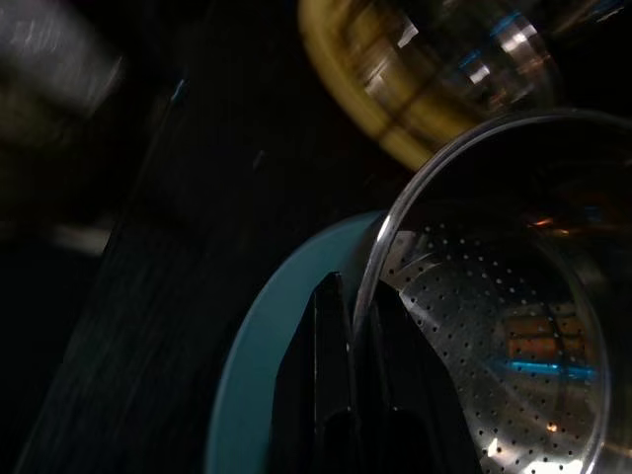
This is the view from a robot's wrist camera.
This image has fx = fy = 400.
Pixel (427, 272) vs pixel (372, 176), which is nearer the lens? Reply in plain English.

That's pixel (427, 272).

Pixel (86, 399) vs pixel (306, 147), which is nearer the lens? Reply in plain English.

That's pixel (86, 399).

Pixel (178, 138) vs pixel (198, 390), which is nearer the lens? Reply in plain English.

That's pixel (198, 390).

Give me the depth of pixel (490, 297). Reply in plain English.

Looks like 16.3 centimetres.

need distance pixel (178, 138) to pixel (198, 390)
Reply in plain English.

12.1 centimetres or so.

